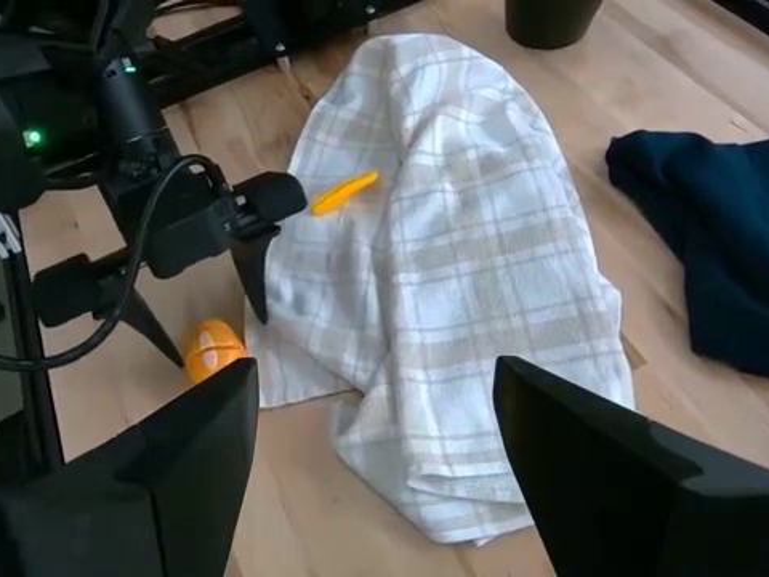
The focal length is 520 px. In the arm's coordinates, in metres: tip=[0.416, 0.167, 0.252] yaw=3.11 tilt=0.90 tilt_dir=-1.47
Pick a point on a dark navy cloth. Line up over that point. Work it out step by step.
Dark navy cloth: at (734, 201)
Going straight down, the gripper lands at: (415, 520)
Gap right in the image ≈ 0.246 m
Gap up in the image ≈ 0.207 m
Image right, in the arm's axes = (cos(yaw), sin(yaw)) = (cos(3.11), sin(3.11)) = (-1.000, 0.032)
Image up, in the arm's axes = (-sin(yaw), cos(yaw)) = (-0.032, -1.000)
Move = gap right · image right + gap up · image up = 0.246 · (-1.000, 0.032) + 0.207 · (-0.032, -1.000) = (-0.253, -0.199) m
New position = tip + move = (0.416, 0.167) + (-0.253, -0.199) = (0.163, -0.032) m
Length of the move = √((-0.253)² + (-0.199)²) = 0.322 m
Already lined up (within 0.02 m)? 0.322 ≥ 0.02, so no
